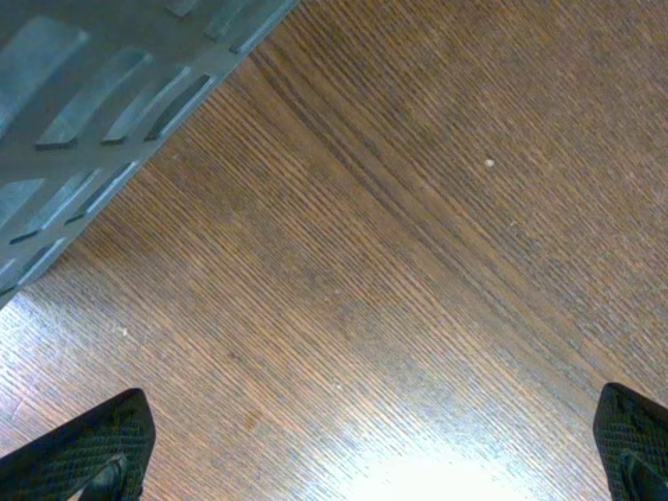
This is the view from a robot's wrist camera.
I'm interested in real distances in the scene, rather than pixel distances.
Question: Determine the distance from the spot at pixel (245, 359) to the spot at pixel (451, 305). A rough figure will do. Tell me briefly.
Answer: Somewhere around 0.09 m.

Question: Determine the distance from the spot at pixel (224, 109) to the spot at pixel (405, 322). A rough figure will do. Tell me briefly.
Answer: Somewhere around 0.12 m.

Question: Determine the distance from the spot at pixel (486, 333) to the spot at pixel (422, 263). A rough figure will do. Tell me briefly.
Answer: Somewhere around 0.04 m.

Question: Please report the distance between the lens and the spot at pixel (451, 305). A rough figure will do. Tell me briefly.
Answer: It's about 0.19 m away.

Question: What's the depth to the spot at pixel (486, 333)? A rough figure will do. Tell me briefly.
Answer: It's 0.19 m away.

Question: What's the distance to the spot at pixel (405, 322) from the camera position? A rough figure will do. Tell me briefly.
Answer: Depth: 0.20 m.

